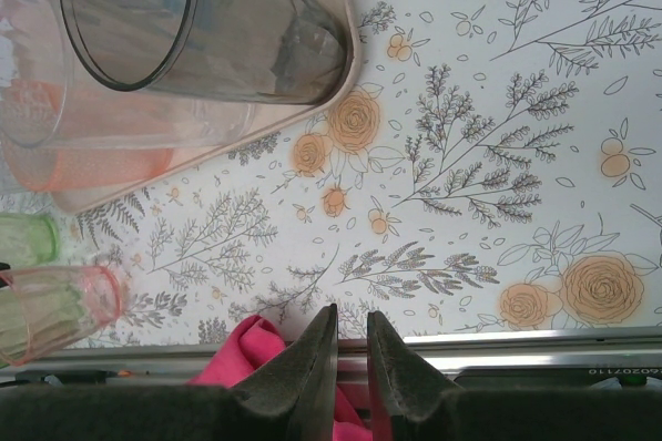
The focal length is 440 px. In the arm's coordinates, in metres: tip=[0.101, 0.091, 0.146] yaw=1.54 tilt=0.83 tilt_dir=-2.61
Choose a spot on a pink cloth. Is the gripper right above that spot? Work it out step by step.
Pink cloth: pixel (250, 344)
Spot straight below the gripper: (467, 257)
Error right in the picture ≈ -0.141 m
Error up in the picture ≈ -0.070 m
Picture right, in the arm's axes = (cos(yaw), sin(yaw)) = (cos(1.54), sin(1.54)) = (0.031, 1.000)
Picture up, in the arm's axes = (-sin(yaw), cos(yaw)) = (-1.000, 0.031)
Move = error right × picture right + error up × picture up = -0.141 × (0.031, 1.000) + (-0.070) × (-1.000, 0.031) = (0.066, -0.143) m
New position = tip + move = (0.101, 0.091) + (0.066, -0.143) = (0.167, -0.052) m
Length of the move = √(0.066² + (-0.143)²) = 0.157 m
Lined up (within 0.02 m)? 0.157 ≥ 0.02, so no
